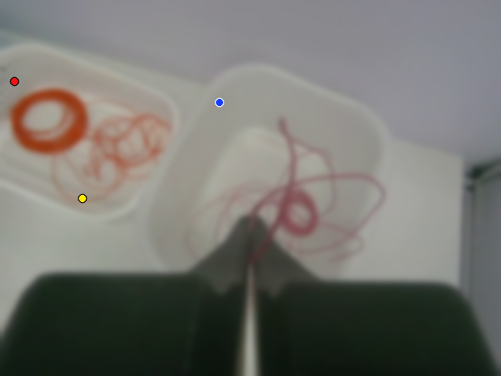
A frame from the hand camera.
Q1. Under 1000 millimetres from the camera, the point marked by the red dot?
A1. Yep.

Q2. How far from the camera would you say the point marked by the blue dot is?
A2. 470 millimetres.

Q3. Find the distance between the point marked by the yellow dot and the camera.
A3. 524 millimetres.

